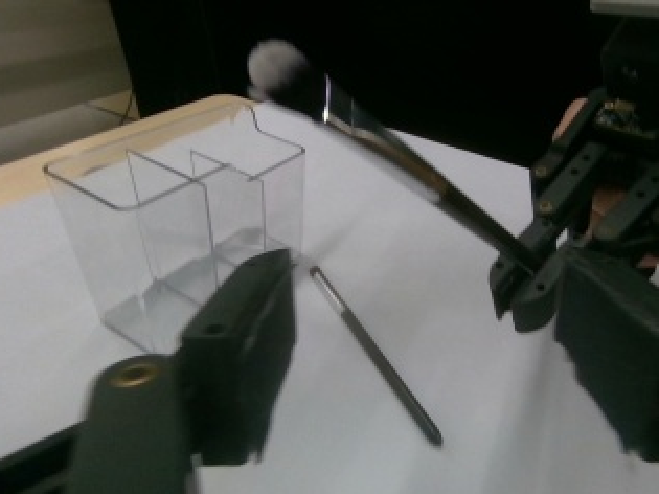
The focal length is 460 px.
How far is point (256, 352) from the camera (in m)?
0.073
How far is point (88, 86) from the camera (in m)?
1.452
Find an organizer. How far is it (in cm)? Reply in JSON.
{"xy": [178, 197], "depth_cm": 21.2}
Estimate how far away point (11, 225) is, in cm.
32.6
